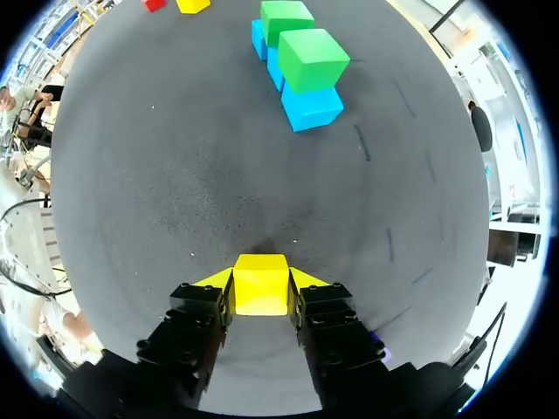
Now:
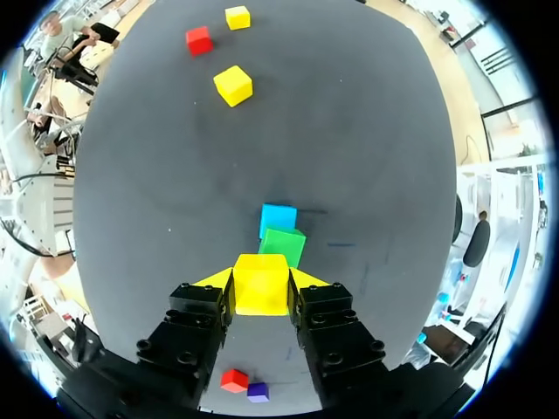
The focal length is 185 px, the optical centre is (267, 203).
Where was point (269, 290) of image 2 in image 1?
moved
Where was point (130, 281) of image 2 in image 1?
[110, 224]
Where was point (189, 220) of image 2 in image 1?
[176, 84]
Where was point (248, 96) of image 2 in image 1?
[208, 5]
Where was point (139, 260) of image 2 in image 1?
[117, 176]
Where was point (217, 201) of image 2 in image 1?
[204, 57]
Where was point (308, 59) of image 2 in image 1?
out of view
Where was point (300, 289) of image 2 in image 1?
on the gripper
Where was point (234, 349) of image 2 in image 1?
hidden
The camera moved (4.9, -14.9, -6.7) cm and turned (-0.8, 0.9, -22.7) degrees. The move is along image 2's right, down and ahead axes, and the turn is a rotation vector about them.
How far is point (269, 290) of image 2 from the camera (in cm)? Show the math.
In image 1: it moved, so can't triangulate
Depth ~ 9.1 cm
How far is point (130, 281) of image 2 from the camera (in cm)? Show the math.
In image 1: (110, 224)
Lens distortion: too large to triangulate
Depth ~ 18.8 cm
